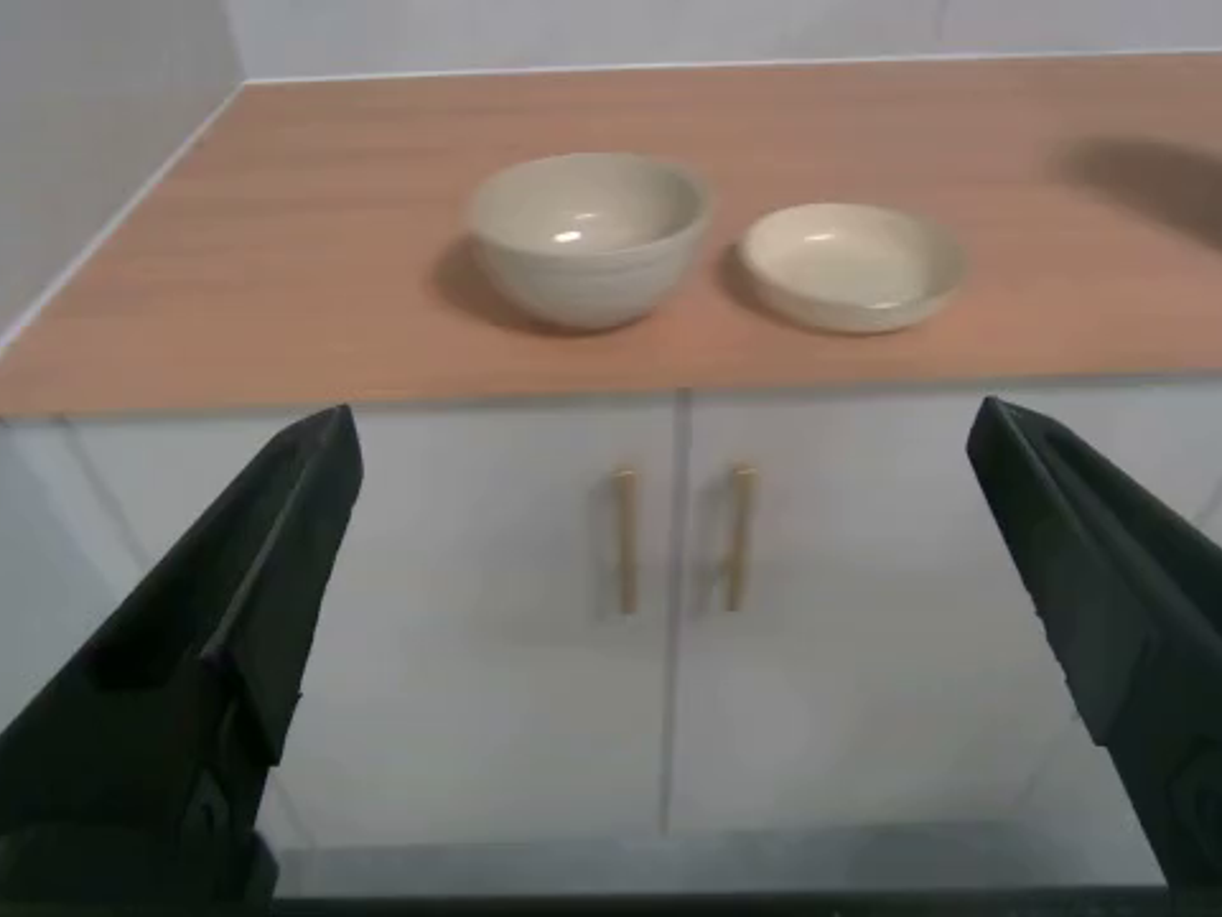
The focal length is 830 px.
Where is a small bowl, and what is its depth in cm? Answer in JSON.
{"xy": [586, 217], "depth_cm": 56.7}
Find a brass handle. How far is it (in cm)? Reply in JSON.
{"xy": [744, 475], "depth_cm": 56.5}
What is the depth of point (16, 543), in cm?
54.4
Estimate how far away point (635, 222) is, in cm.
56.5
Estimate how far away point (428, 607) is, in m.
0.683
